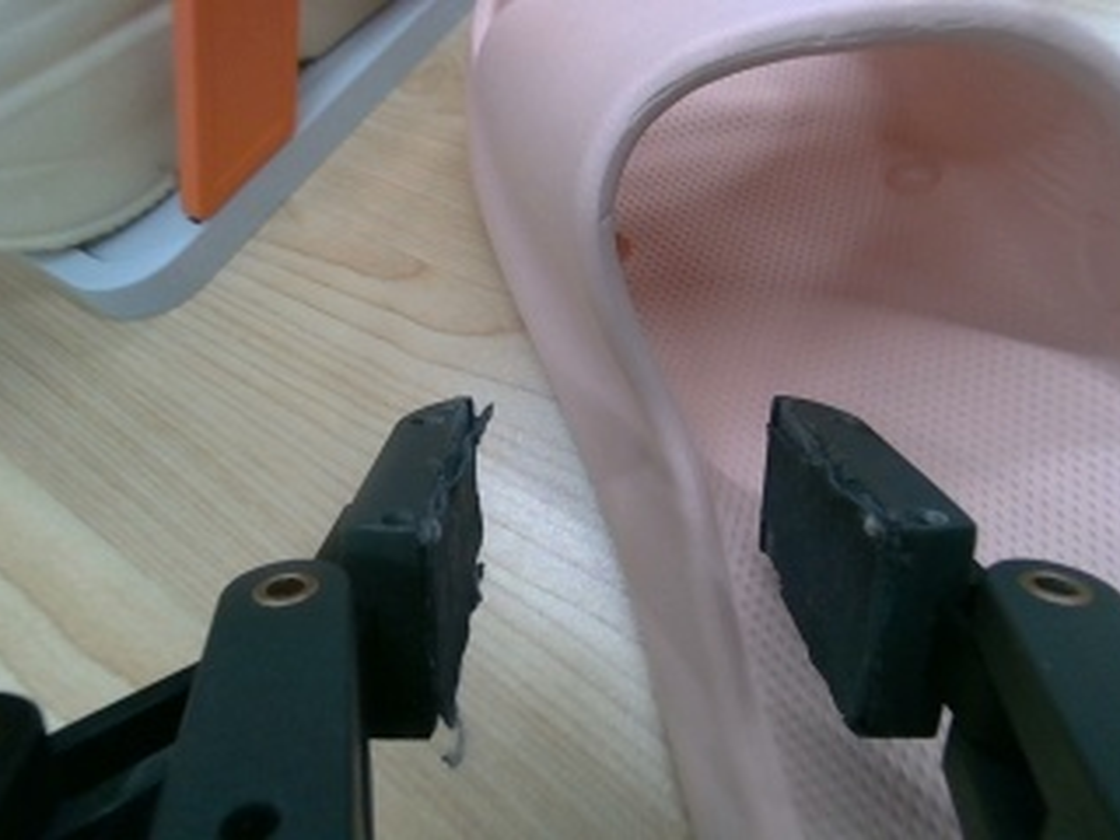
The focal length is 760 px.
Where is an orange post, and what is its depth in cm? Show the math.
Pixel: (239, 96)
Endpoints: (180, 112), (295, 112)
Size in the image = 295 − 180 = 115 px
True size ≈ 3.0 cm
Depth = focal length × true size / size in the image = 760 × 3.0 / 115 = 19.8 cm
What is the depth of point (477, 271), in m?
0.19
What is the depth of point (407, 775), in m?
0.14
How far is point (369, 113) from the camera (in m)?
0.22
